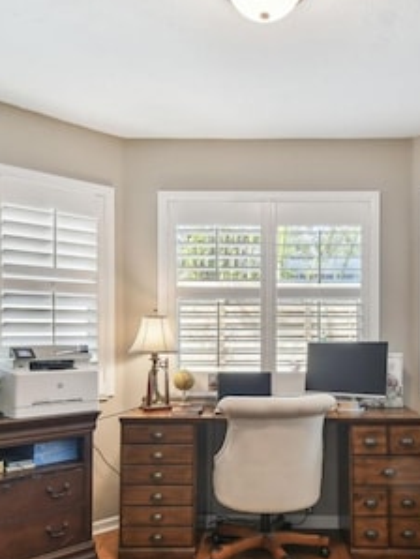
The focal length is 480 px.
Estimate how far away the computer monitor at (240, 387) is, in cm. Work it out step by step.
Endpoints: (215, 386), (271, 383)
Real size: about 33.7 cm
Apparent size = sqrt((271 - 215)^2 + (386 - 383)^2) = 56 px
Depth = focal length * real size / apparent size = 480 * 33.7 / 56 = 288.9 cm
